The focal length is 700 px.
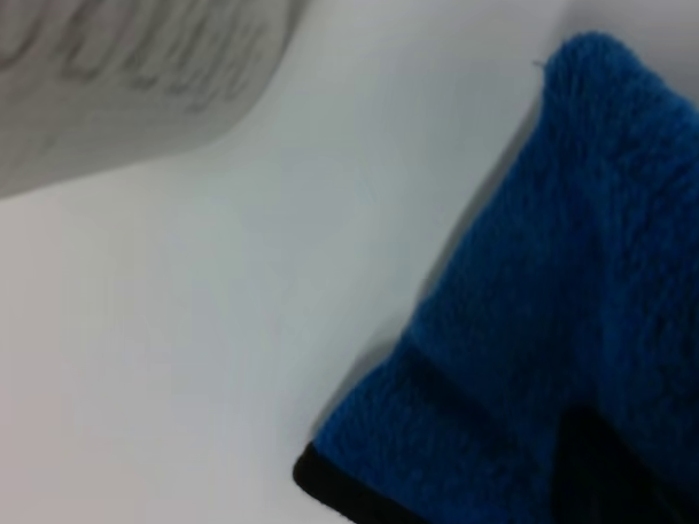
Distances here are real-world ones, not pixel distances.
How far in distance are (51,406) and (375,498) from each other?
0.256 feet

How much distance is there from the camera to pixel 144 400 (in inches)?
6.08

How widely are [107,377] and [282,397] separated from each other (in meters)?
0.040

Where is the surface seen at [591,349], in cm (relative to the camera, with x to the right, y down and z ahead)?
(4.2, 1.5, 12.2)

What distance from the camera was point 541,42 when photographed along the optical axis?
129 millimetres

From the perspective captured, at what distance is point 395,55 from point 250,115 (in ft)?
0.102

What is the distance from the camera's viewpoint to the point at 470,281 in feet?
0.420

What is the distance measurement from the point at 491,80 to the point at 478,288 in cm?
3.9

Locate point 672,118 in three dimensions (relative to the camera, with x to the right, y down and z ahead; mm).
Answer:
(52, -23, 115)

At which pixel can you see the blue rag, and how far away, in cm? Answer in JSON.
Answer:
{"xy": [561, 329], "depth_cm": 12.4}

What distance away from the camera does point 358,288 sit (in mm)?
142

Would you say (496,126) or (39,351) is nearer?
(496,126)

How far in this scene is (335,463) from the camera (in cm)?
13.5

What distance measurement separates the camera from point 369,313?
0.142 meters

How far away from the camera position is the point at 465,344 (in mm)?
129

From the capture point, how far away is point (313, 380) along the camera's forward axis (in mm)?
146

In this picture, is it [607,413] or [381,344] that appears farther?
[381,344]

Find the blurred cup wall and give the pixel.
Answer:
(114, 65)
